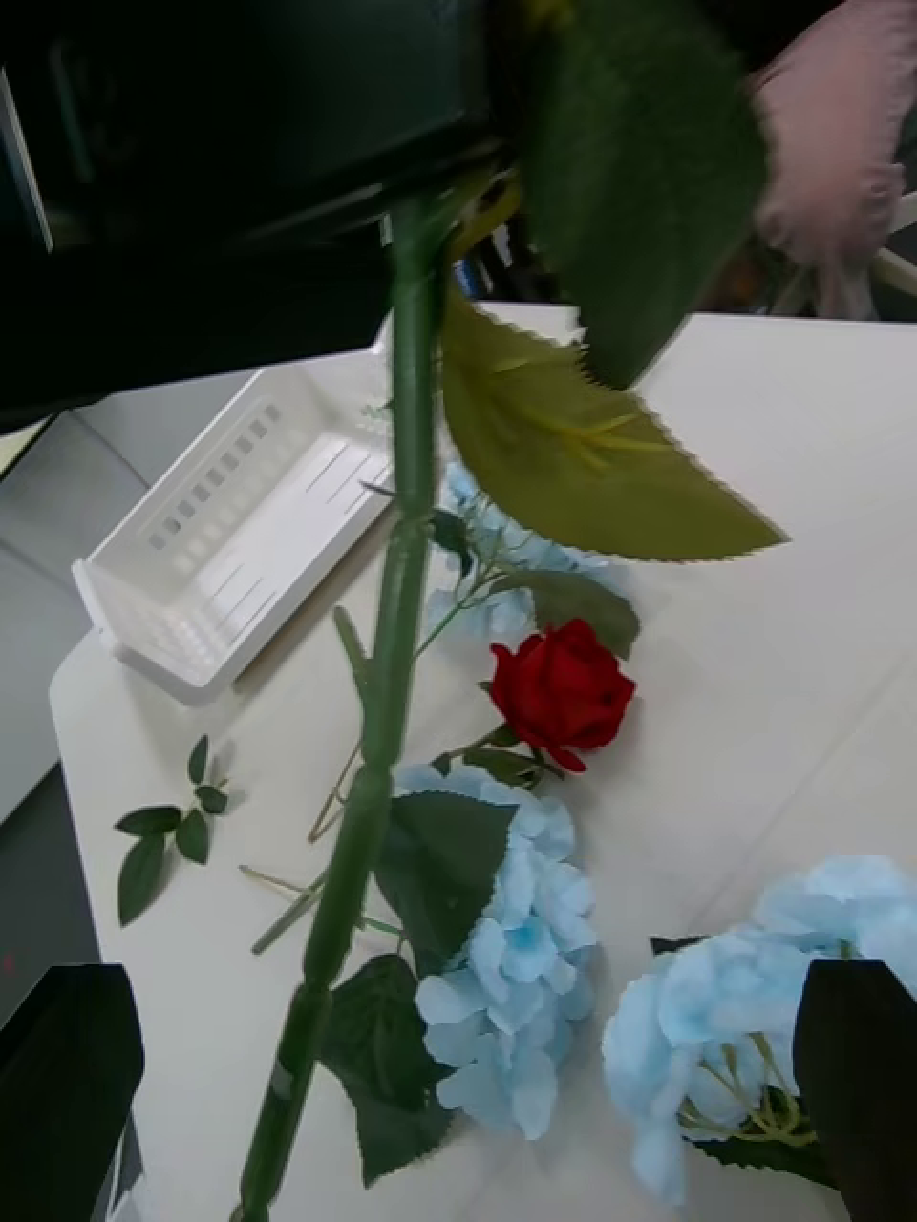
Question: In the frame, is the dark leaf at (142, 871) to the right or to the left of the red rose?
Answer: left

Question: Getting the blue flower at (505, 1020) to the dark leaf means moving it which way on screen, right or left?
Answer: left

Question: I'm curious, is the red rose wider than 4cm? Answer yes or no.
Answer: yes

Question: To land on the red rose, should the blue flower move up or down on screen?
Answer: up

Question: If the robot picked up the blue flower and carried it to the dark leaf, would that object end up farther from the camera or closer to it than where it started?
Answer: farther

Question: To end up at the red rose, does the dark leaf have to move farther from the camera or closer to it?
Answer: closer

